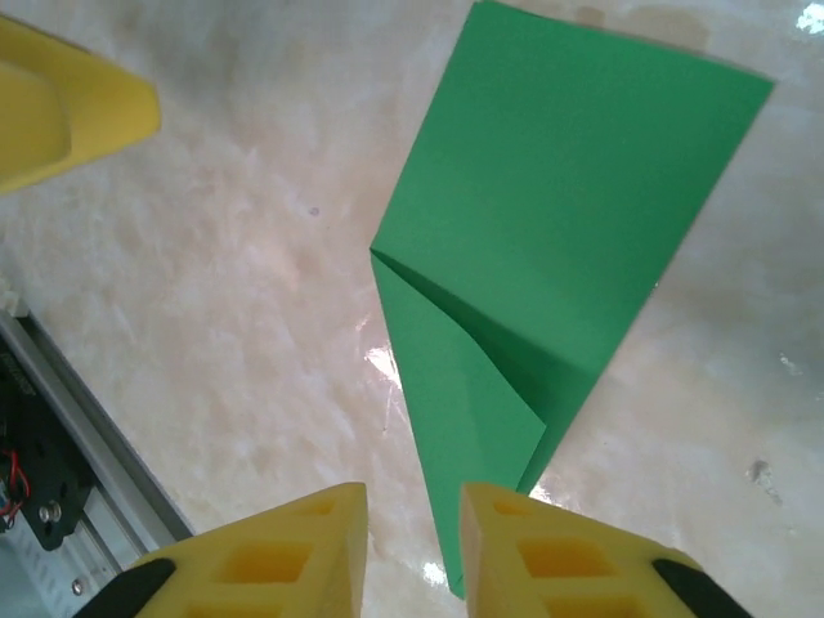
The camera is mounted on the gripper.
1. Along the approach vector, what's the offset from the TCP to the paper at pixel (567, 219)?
Around 9.0 cm to go.
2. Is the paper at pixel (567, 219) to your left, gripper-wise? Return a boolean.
false
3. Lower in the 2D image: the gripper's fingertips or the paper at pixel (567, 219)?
The gripper's fingertips are lower in the 2D image.
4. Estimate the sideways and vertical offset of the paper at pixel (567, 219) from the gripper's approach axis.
Go 4.9 cm right and 2.9 cm up.
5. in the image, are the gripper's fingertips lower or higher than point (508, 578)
The gripper's fingertips are higher in the image.
